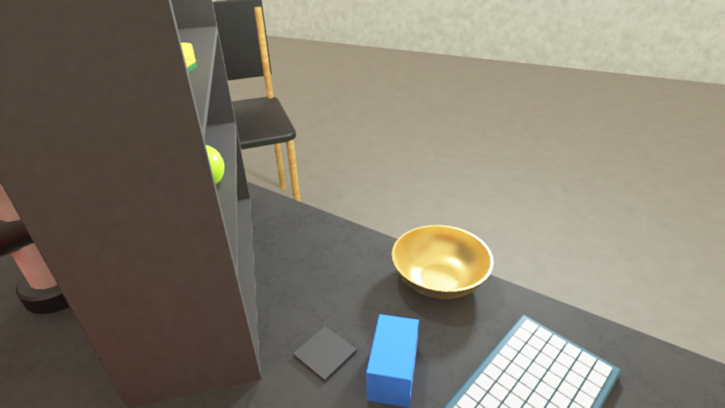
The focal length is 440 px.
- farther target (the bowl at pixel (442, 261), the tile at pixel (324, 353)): the bowl
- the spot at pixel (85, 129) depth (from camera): 343 mm
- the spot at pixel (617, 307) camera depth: 1496 mm
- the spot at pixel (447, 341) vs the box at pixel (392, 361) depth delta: 88 mm
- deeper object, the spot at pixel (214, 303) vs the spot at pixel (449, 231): the spot at pixel (449, 231)
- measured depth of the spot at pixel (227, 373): 536 mm
